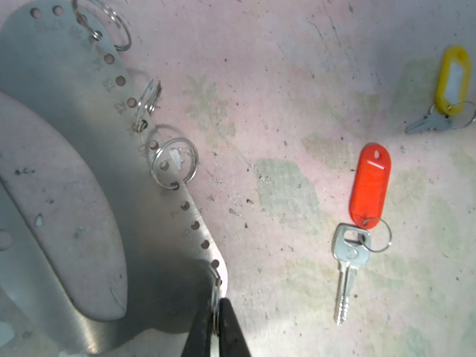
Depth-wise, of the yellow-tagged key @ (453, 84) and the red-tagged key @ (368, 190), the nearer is the red-tagged key.
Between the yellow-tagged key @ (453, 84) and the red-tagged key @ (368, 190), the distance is 0.102 m.
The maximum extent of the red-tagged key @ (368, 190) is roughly 0.049 m.
